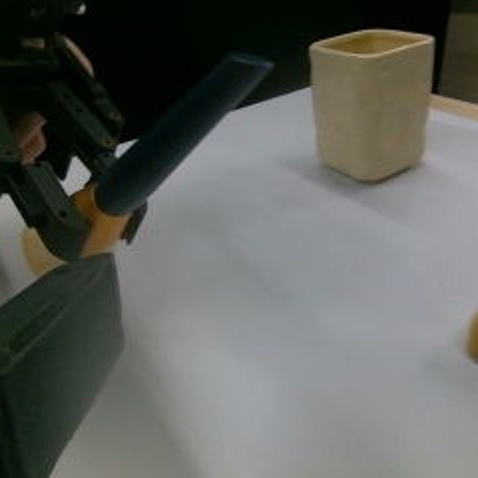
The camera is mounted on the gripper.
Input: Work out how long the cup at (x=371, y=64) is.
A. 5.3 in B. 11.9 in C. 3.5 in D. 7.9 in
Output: A
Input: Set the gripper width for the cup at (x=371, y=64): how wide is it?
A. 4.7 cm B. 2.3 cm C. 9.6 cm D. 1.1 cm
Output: C
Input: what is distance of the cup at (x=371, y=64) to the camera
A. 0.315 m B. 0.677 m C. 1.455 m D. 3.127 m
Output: A
